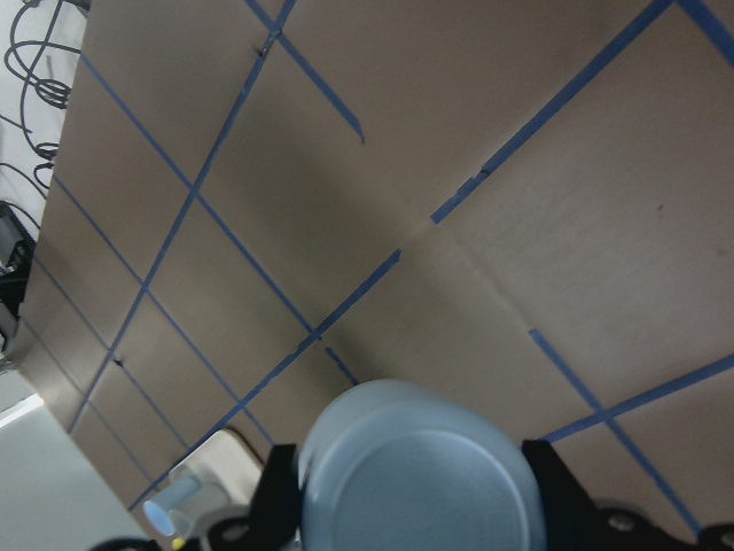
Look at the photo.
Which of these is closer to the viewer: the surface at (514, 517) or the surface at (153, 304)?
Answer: surface at (514, 517)
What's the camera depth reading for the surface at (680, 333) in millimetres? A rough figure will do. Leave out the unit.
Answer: 406
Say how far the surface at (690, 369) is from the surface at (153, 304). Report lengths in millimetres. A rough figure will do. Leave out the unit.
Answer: 631
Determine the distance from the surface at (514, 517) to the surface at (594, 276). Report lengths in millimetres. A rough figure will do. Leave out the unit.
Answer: 337
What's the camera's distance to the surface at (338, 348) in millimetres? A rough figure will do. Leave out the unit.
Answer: 585
